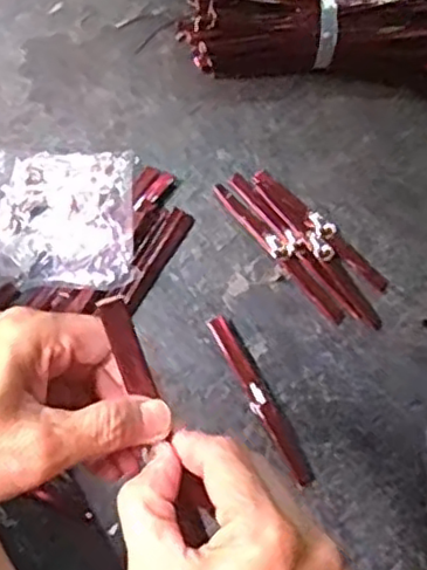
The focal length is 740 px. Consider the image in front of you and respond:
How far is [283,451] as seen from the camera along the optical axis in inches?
22.06

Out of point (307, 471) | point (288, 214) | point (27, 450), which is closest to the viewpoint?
point (27, 450)

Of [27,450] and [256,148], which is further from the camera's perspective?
[256,148]

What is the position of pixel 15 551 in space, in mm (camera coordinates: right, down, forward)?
(-141, 188, 531)

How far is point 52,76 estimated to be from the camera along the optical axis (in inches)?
25.62

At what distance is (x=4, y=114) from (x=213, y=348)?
0.906ft

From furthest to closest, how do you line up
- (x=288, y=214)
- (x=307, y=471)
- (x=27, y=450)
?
(x=288, y=214)
(x=307, y=471)
(x=27, y=450)

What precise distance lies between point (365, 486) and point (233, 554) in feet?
1.00

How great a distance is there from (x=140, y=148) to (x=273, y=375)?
8.81 inches

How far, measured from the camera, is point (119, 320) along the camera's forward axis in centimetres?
32.3

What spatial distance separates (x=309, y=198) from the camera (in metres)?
0.62

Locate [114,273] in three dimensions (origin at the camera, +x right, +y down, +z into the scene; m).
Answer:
(-0.075, -0.009, 0.555)

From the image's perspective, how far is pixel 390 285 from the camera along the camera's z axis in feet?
1.99

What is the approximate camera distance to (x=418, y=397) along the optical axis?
0.58m

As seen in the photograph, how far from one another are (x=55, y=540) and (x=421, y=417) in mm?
283

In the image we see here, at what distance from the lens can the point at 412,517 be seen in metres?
0.55

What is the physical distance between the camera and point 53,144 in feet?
2.05

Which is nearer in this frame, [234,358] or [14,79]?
[234,358]

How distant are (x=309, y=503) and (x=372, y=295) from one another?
167 millimetres

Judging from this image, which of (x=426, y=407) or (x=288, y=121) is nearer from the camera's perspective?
(x=426, y=407)

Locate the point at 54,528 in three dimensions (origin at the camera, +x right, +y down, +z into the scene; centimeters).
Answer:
(-11.5, 17.3, 53.8)

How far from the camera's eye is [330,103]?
656 mm

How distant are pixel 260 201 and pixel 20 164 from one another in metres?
0.20
